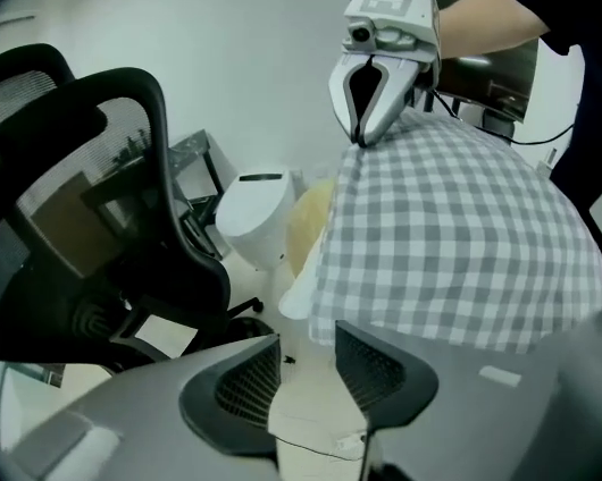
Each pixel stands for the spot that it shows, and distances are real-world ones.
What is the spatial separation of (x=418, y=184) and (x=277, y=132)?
116.3cm

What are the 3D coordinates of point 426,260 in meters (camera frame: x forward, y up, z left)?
(0.100, -0.013, -0.085)

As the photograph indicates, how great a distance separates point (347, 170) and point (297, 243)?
0.212 metres

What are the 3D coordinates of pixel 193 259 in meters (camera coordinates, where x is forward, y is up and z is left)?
(0.420, -0.050, 0.289)

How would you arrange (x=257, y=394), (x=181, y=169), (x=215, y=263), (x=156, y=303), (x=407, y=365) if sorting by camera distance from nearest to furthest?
(x=407, y=365) < (x=257, y=394) < (x=156, y=303) < (x=215, y=263) < (x=181, y=169)

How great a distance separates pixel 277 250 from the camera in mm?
1040

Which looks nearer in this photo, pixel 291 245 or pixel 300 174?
pixel 291 245

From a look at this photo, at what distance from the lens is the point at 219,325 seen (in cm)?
45.8

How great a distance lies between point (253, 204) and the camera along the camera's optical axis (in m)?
0.903

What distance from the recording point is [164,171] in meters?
0.243

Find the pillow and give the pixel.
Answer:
(294, 289)

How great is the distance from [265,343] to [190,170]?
149.9cm

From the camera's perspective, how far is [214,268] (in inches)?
19.12

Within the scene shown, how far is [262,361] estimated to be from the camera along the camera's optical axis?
0.277 ft

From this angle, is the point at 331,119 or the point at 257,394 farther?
the point at 331,119

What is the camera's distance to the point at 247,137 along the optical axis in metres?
1.050

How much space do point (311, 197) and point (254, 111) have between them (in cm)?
93.3

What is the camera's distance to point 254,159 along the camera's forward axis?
1.166 metres
